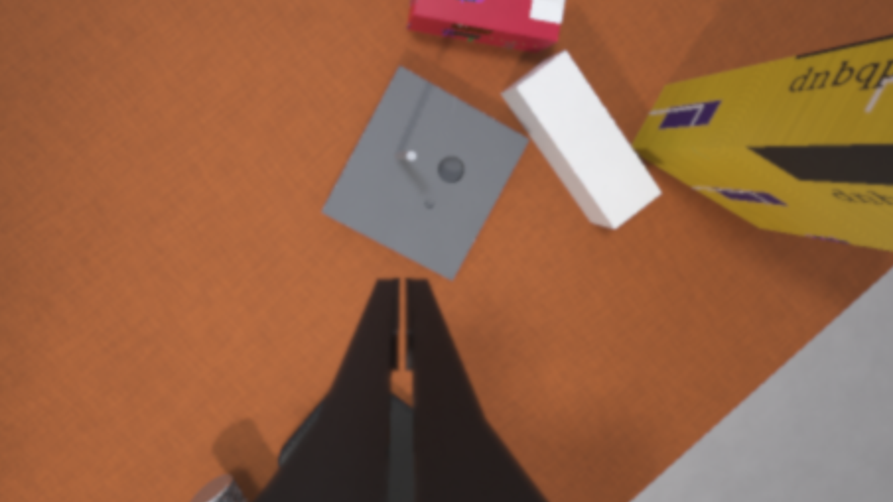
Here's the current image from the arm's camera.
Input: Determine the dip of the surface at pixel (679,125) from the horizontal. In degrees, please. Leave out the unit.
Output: 90
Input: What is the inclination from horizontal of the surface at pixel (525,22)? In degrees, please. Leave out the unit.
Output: 1
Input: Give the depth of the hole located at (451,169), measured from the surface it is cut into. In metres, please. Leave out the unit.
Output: 0.007
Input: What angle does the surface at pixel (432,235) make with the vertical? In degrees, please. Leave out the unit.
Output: 90
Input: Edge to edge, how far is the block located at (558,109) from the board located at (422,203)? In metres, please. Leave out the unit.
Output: 0.005
